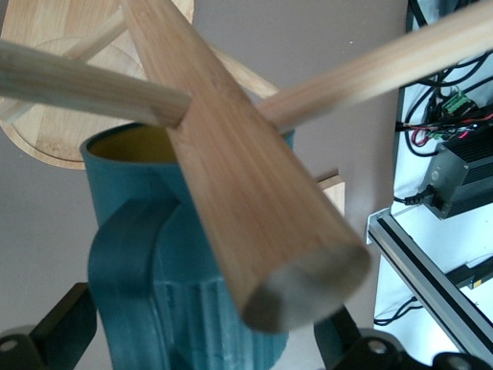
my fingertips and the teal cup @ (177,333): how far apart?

4.6 cm.

